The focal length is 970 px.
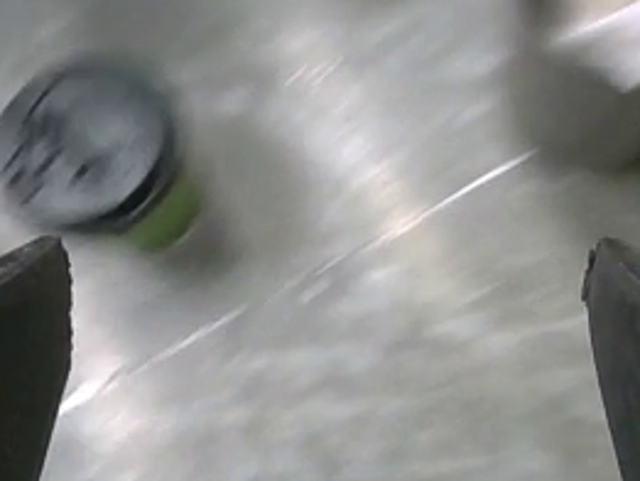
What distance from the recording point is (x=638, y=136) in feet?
1.53

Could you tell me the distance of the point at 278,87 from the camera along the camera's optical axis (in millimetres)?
565

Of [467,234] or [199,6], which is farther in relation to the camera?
[199,6]

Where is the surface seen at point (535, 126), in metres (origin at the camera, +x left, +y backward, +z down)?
(-0.114, -0.502, -0.060)

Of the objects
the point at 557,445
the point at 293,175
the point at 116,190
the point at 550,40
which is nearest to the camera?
the point at 550,40

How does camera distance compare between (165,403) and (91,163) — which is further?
(165,403)

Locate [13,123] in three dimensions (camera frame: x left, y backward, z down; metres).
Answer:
(0.141, -0.449, -0.054)

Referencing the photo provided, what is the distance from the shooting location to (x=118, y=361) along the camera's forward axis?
543 millimetres

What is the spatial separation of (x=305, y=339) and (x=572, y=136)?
7.05 inches

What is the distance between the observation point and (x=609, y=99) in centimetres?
41.9

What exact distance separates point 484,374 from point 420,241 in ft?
0.26

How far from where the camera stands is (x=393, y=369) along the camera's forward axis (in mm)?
523

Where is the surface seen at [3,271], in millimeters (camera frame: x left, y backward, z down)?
(42, -130, 4)

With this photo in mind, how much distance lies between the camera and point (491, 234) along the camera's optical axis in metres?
0.53

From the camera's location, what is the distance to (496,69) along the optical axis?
550 mm

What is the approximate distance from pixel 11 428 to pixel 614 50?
29.0 centimetres

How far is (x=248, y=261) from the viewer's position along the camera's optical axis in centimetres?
54.5

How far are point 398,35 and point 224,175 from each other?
131mm

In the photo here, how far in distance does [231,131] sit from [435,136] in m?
0.12

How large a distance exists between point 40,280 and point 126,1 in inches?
19.10

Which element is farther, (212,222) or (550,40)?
(212,222)

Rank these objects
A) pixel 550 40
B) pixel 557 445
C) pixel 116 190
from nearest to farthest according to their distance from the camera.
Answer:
pixel 550 40 < pixel 116 190 < pixel 557 445

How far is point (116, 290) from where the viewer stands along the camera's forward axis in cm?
55.2
